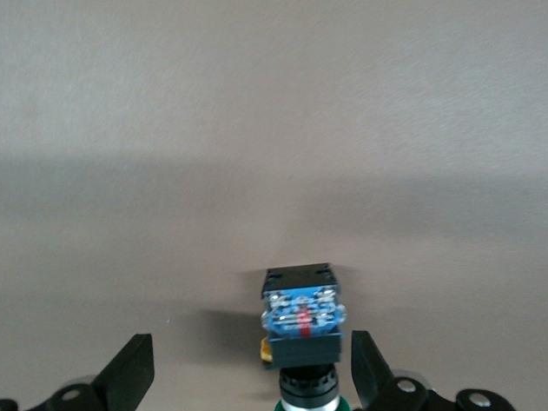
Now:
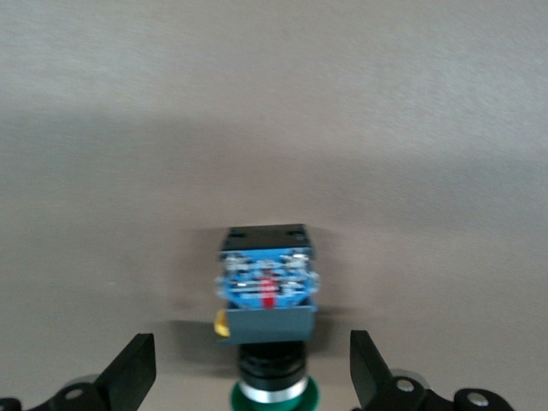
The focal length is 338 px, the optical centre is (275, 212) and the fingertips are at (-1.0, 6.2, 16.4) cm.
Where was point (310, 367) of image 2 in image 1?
[341, 385]
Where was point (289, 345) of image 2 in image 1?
[324, 367]
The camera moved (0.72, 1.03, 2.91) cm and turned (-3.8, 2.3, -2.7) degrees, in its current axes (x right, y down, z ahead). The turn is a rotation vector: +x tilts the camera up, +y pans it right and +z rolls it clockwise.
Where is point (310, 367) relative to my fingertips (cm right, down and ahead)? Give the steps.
In image 1: (341, 385)
Lens distortion: small
Corrected for the turn = (341, 385) rotated by (3.8, -2.3, 2.7) degrees = (318, 359)
Disparity in x = 318 − 310 = 8 px, too small to triangulate
Depth by eye ≈ 16.3 cm
Right of the camera = (x − centre x) × depth ÷ focal length = (310 − 275) × 16.3 ÷ 338 = 1.7 cm
Down from the camera = (y − centre y) × depth ÷ focal length = (367 − 212) × 16.3 ÷ 338 = 7.5 cm
From the fingertips = (right, down, depth) − fingertips = (1.7, 7.5, 16.3) − (-1.0, 6.2, 16.4) = (2.7, 1.3, -0.1) cm
Between the fingers? maybe
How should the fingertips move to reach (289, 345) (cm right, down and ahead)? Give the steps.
In image 1: (324, 367)
Lens distortion: small
Corrected for the turn = (324, 367) rotated by (3.8, -2.3, 2.7) degrees = (302, 342)
Disparity in x = 302 − 289 = 13 px
Pixels from centre = 302 − 275 = 27 px
Depth = (focal length × move right − pixels from centre × move ahead) ÷ disparity = (338 × 0.72 − 27 × 2.91) ÷ 13 = (243.36 − 78.57) ÷ 13 = 164.79 ÷ 13 = 12.7 cm
Right of the camera = (x − centre x) × depth ÷ focal length = (289 − 275) × 12.7 ÷ 338 = 0.5 cm
Down from the camera = (y − centre y) × depth ÷ focal length = (345 − 212) × 12.7 ÷ 338 = 5.0 cm
From the fingertips = (right, down, depth) − fingertips = (0.5, 5.0, 12.7) − (-1.0, 6.2, 16.4) = (1.5, -1.2, -3.7) cm
Between the fingers? maybe
